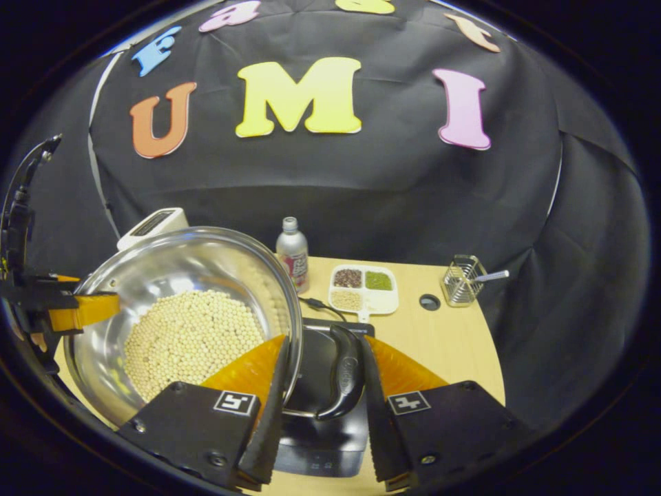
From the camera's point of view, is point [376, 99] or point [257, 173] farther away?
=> point [257, 173]
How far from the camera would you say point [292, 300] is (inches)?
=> 6.2
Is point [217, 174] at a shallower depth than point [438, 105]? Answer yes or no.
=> no
